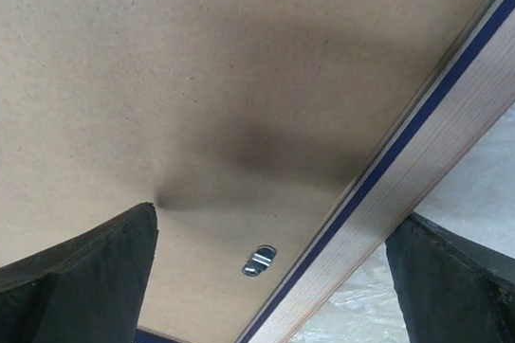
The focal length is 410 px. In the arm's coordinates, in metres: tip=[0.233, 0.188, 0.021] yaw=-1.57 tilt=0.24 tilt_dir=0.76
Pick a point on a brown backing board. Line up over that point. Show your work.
Brown backing board: at (174, 58)
Where the gripper would land: (270, 212)
Gap right in the picture ≈ -0.027 m
Gap up in the picture ≈ 0.060 m
Picture right, in the arm's axes = (cos(yaw), sin(yaw)) = (cos(-1.57), sin(-1.57)) = (0.001, -1.000)
Picture up, in the arm's axes = (-sin(yaw), cos(yaw)) = (1.000, 0.001)
Move = gap right × picture right + gap up × picture up = -0.027 × (0.001, -1.000) + 0.060 × (1.000, 0.001) = (0.060, 0.027) m
Target = tip + move = (0.233, 0.188) + (0.060, 0.027) = (0.293, 0.215) m
Distance to move = √(0.060² + 0.027²) = 0.066 m
Lined up before moving (within 0.02 m)? 0.066 ≥ 0.02, so no
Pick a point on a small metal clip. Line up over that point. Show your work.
Small metal clip: at (263, 257)
Where the gripper would land: (270, 212)
Gap right in the picture ≈ -0.004 m
Gap up in the picture ≈ -0.027 m
Picture right, in the arm's axes = (cos(yaw), sin(yaw)) = (cos(-1.57), sin(-1.57)) = (0.001, -1.000)
Picture up, in the arm's axes = (-sin(yaw), cos(yaw)) = (1.000, 0.001)
Move = gap right × picture right + gap up × picture up = -0.004 × (0.001, -1.000) + (-0.027) × (1.000, 0.001) = (-0.027, 0.004) m
Target = tip + move = (0.233, 0.188) + (-0.027, 0.004) = (0.206, 0.192) m
Distance to move = √((-0.027)² + 0.004²) = 0.027 m
Lined up before moving (within 0.02 m)? 0.027 ≥ 0.02, so no
